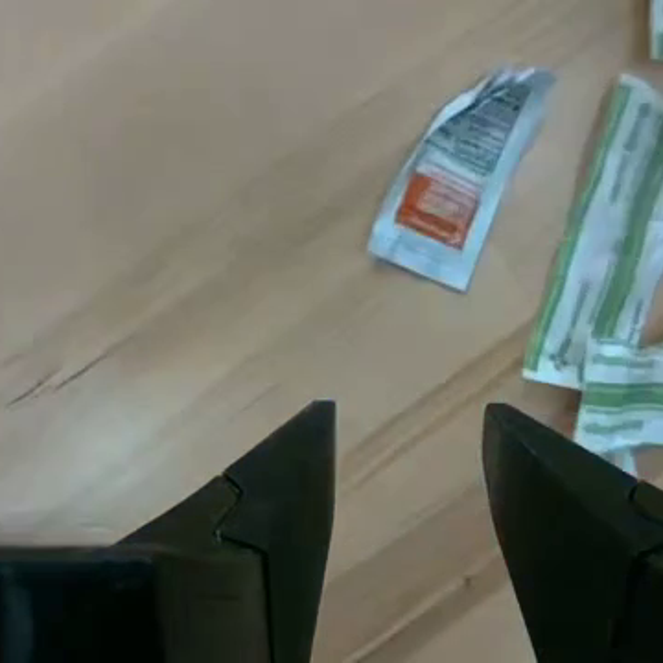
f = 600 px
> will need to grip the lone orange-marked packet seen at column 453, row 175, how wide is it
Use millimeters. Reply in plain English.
I'd estimate 27 millimeters.
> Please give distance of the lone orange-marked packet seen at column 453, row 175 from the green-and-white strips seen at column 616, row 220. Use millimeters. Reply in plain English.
Roughly 49 millimeters.
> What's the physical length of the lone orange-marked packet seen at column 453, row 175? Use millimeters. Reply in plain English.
I'd say 59 millimeters.
